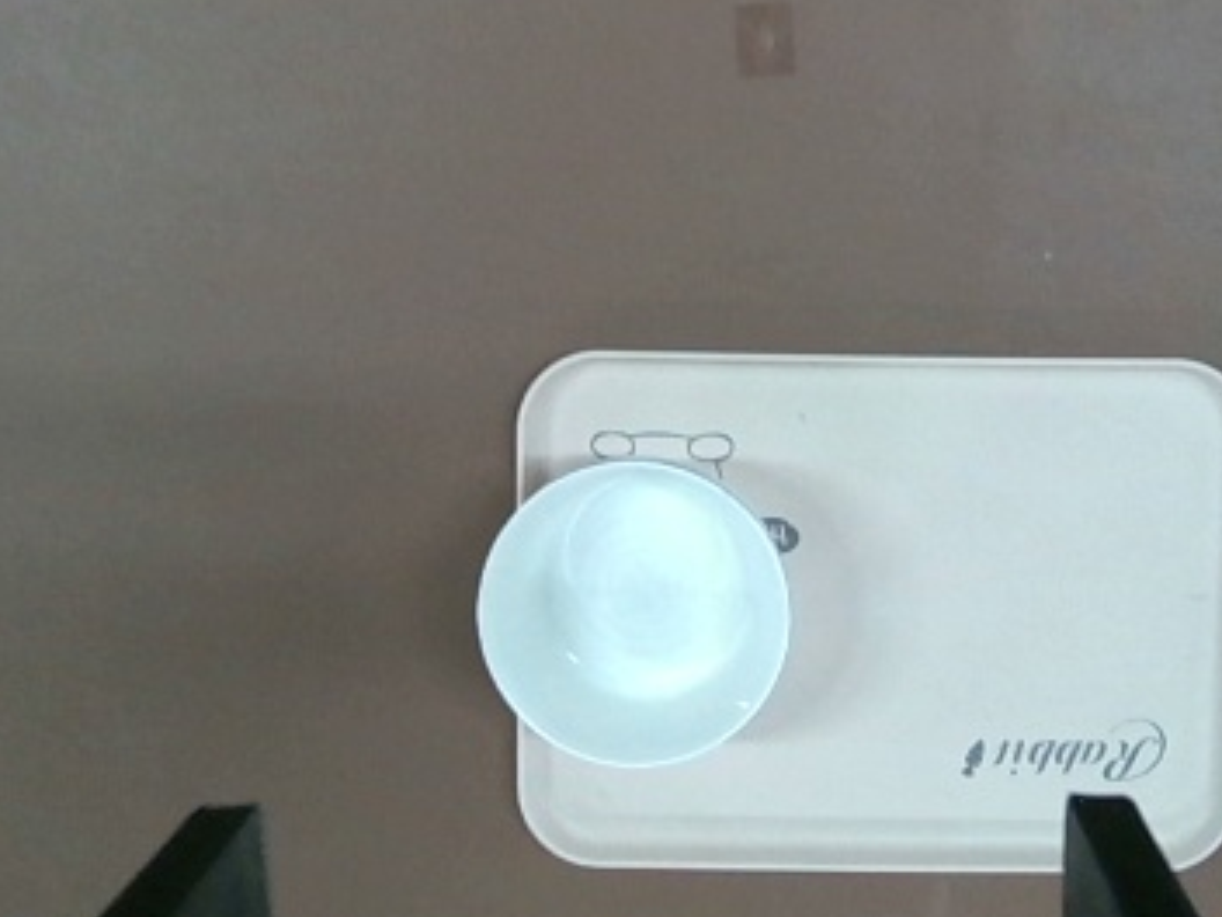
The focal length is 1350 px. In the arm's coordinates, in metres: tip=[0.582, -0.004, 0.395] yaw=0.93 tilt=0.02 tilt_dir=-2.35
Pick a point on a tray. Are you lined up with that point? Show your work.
Tray: pixel (1011, 536)
Spot straight below the gripper: (748, 384)
Error right in the image ~ 0.109 m
Error up in the image ~ -0.066 m
Image right, in the arm's axes = (cos(yaw), sin(yaw)) = (cos(0.93), sin(0.93)) = (0.598, 0.802)
Image up, in the arm's axes = (-sin(yaw), cos(yaw)) = (-0.802, 0.598)
Move = error right * image right + error up * image up = 0.109 * (0.598, 0.802) + (-0.066) * (-0.802, 0.598) = (0.118, 0.048) m
Target = tip + move = (0.582, -0.004) + (0.118, 0.048) = (0.700, 0.044) m
Distance to move = sqrt(0.118**2 + 0.048**2) = 0.127 m
Lined up (within 0.02 m)? 0.127 >= 0.02, so no
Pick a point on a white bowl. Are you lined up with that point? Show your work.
White bowl: pixel (633, 613)
Spot straight below the gripper: (748, 384)
Error right in the image ~ -0.049 m
Error up in the image ~ -0.091 m
Image right, in the arm's axes = (cos(yaw), sin(yaw)) = (cos(0.93), sin(0.93)) = (0.598, 0.802)
Image up, in the arm's axes = (-sin(yaw), cos(yaw)) = (-0.802, 0.598)
Move = error right * image right + error up * image up = -0.049 * (0.598, 0.802) + (-0.091) * (-0.802, 0.598) = (0.044, -0.094) m
Target = tip + move = (0.582, -0.004) + (0.044, -0.094) = (0.626, -0.098) m
Distance to move = sqrt(0.044**2 + (-0.094)**2) = 0.104 m
Lined up (within 0.02 m)? 0.104 >= 0.02, so no
